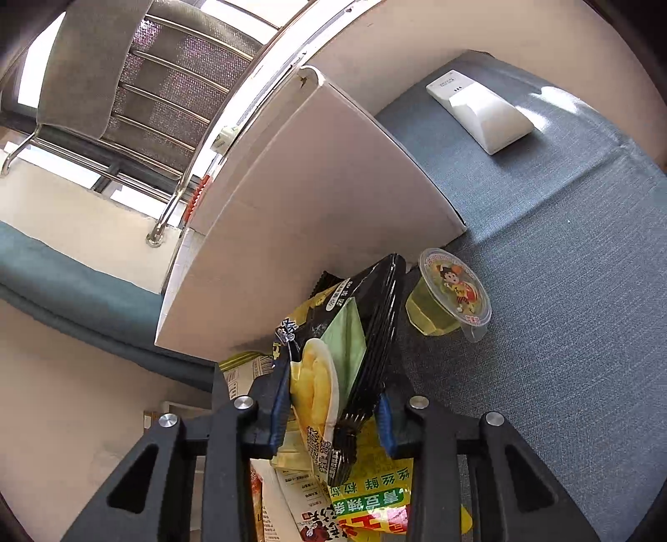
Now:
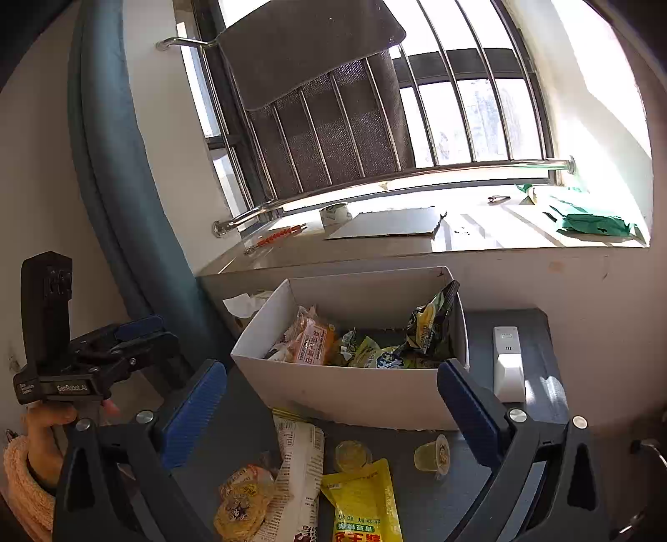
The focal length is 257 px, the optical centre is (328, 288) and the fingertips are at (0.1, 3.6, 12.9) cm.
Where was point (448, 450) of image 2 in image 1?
[467, 271]
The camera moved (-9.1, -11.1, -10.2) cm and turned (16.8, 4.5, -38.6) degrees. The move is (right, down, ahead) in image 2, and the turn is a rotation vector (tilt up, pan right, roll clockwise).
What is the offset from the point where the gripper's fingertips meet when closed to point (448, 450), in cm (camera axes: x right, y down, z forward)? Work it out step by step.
Same point in image 1: (467, 271)
Lens distortion: too large to triangulate
Estimated depth: about 22.1 cm
Right of the camera: about 13.3 cm
Down from the camera: about 18.0 cm
Offset = (right, down, depth) - fingertips = (13.3, 18.0, 22.1) - (0.1, 3.6, 12.9) = (13.2, 14.4, 9.2) cm
Between the fingers? no
